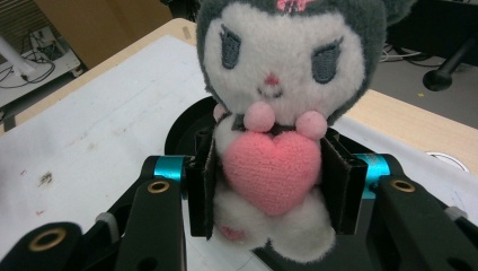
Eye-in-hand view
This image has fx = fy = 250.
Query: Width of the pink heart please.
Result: 1.1 in
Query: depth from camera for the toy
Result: 3.1 in
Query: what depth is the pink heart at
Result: 2.9 in
